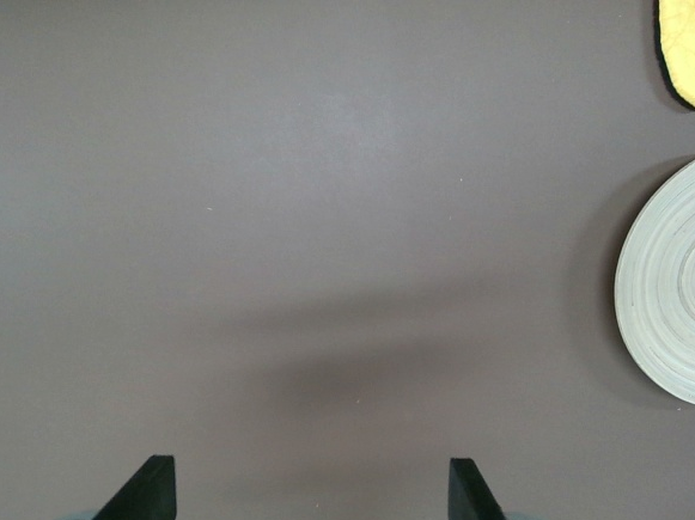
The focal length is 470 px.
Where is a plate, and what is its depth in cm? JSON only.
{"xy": [668, 289], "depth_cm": 50.2}
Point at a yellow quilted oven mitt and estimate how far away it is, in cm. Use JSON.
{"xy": [689, 23], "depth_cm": 45.8}
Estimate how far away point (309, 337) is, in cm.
54.2
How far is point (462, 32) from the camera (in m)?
0.48
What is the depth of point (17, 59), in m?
0.49
